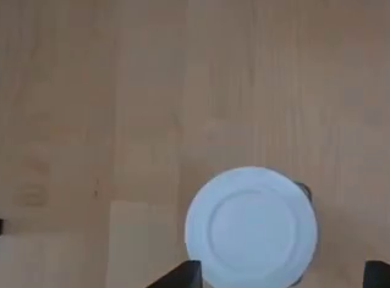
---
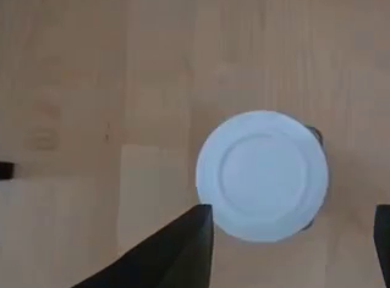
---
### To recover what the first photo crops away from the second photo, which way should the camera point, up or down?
down

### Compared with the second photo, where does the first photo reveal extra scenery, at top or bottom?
top

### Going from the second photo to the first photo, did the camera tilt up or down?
up

